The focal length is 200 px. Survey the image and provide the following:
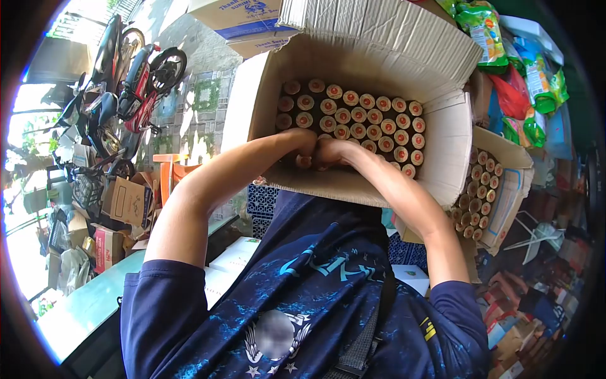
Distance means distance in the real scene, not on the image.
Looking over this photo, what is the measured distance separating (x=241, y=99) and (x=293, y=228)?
10.79 inches

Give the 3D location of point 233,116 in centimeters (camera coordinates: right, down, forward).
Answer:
(-14.8, -15.7, 37.4)

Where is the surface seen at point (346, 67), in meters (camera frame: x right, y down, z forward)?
(0.116, -0.330, 0.439)

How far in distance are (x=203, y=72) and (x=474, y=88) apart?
6.452ft

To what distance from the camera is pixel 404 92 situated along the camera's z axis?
47.0 cm

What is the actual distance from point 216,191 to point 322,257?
0.17 metres

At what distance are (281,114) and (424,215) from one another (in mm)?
460

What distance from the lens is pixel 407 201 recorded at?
0.962 feet

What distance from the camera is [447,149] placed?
0.40 metres

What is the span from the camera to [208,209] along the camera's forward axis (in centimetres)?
22.5

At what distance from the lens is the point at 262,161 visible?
0.975 feet

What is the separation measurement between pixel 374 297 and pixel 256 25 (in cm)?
69.8

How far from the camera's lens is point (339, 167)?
0.60 m

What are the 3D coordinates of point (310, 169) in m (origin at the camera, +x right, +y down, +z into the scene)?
(0.021, -0.060, 0.561)

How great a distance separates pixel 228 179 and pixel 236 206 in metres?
1.42

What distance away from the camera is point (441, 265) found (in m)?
0.21

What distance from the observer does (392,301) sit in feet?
0.61

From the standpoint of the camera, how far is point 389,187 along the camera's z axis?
0.32 metres
